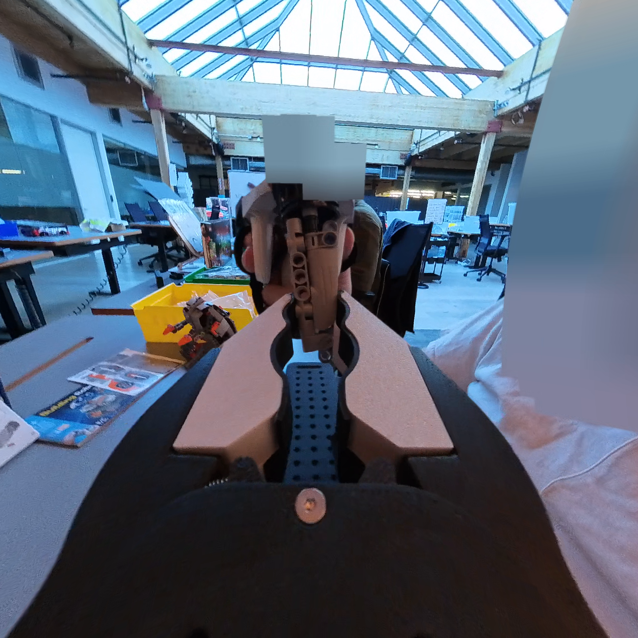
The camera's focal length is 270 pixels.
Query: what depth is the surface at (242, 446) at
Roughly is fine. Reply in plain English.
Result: The distance from the camera to the surface at (242, 446) is 7 centimetres.
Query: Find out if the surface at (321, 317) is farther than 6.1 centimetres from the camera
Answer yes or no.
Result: yes
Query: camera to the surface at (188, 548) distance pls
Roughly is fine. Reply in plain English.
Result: The surface at (188, 548) has a depth from the camera of 5 centimetres.
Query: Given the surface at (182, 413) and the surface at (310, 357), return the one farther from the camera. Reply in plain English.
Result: Of the surface at (182, 413) and the surface at (310, 357), the more remote from the camera is the surface at (310, 357).
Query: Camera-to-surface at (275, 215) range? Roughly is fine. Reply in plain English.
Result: The surface at (275, 215) appears at a camera distance of 17 centimetres.
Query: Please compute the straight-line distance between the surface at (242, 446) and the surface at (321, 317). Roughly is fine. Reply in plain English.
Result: The distance from the surface at (242, 446) to the surface at (321, 317) is 8 centimetres.
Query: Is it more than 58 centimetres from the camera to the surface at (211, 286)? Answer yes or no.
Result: yes
